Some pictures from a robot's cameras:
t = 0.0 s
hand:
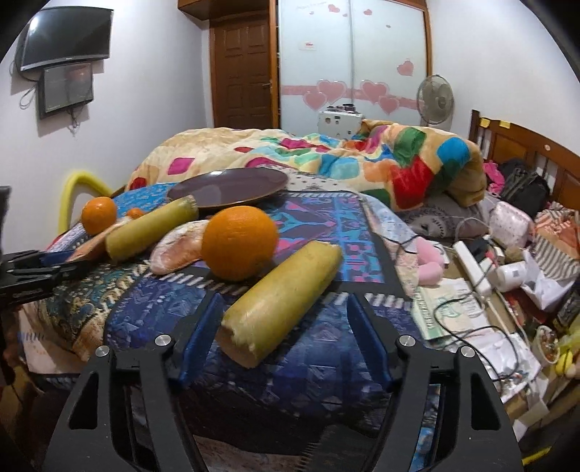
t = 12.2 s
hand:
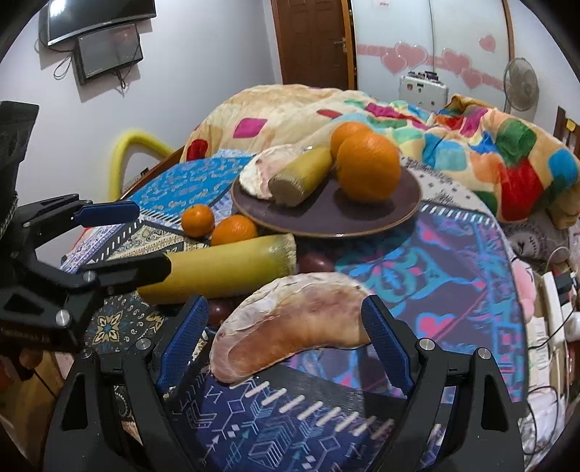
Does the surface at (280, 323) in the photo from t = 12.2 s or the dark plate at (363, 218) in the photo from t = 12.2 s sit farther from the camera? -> The dark plate at (363, 218) in the photo from t = 12.2 s is the farther one.
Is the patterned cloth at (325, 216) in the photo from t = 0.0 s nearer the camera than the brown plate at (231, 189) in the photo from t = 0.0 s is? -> yes
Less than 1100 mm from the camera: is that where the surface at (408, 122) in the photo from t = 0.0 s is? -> no
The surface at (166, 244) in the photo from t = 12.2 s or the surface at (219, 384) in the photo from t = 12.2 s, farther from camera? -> The surface at (166, 244) in the photo from t = 12.2 s, I'd say.
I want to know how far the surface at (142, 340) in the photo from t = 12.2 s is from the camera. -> The surface at (142, 340) in the photo from t = 12.2 s sits about 69 mm away.
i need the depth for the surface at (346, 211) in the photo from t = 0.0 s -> I'd say 281 mm.
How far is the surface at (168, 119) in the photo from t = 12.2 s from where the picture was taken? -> Its depth is about 1181 mm.
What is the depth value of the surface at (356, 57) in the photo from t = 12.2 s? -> 1346 mm from the camera.
